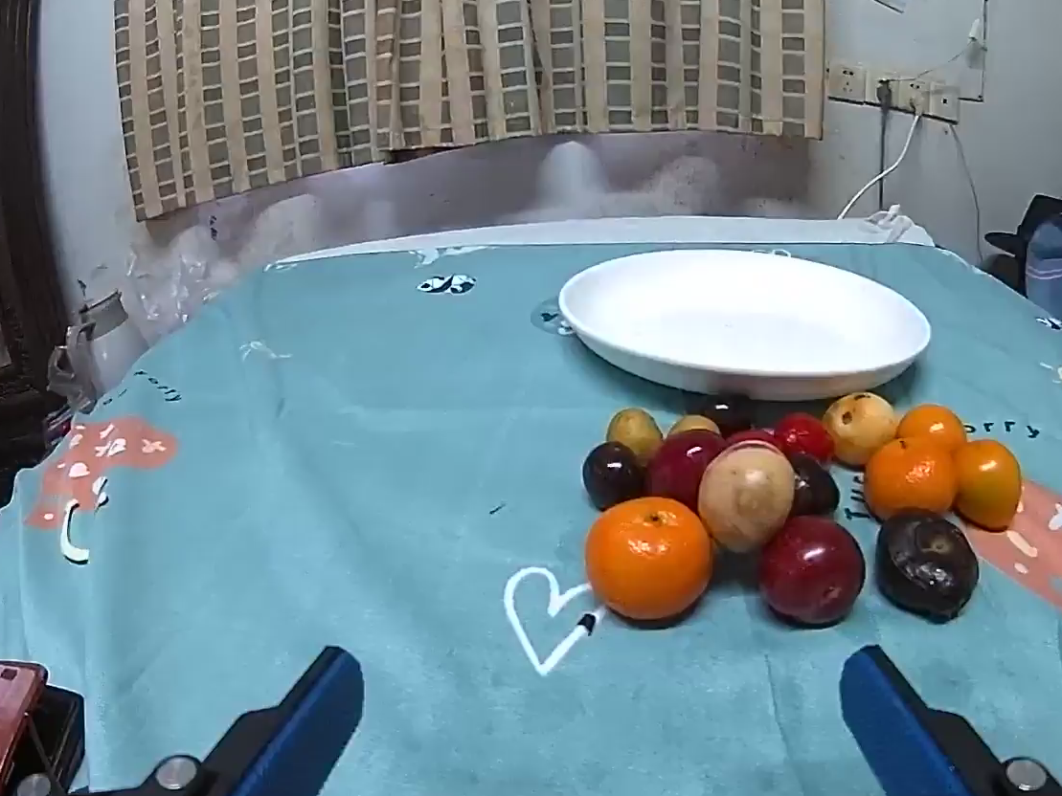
**After rotating the image a quarter turn to the left, would the pale yellow-brown fruit at <746, 495> sit above or below the dark wrinkled fruit at <926, 564>?**
below

**If you number the objects in this photo along a horizontal line so that the pale yellow-brown fruit at <746, 495> gets a larger number than the dark wrinkled fruit at <926, 564>, do you start counting from the left or right?**
right

**To drag the red plum away from the centre of the photo, which way should it be pulled, right or left?**
right

**With pixel x increasing to the right, is the image centre's x minus the red plum's x-coordinate negative or positive?**
negative

